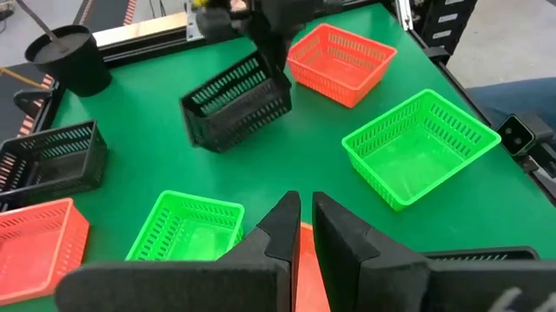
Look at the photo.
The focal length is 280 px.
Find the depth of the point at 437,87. 467 millimetres
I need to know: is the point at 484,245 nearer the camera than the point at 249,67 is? yes
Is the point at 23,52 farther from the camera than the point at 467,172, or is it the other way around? the point at 23,52
